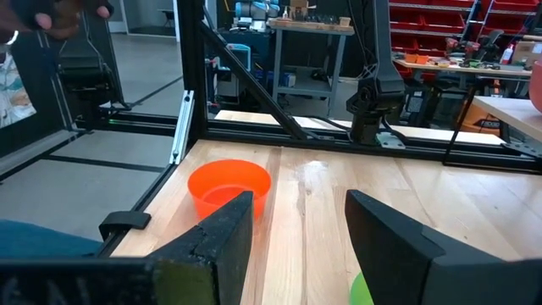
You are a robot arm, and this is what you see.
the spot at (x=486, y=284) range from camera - 0.04 m
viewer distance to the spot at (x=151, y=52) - 4.55 m
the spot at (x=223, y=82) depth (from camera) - 2.58 m
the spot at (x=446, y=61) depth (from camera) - 2.62 m
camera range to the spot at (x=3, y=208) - 1.52 m
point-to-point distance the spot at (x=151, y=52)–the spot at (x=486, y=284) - 5.23 m
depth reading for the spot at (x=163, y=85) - 3.44 m
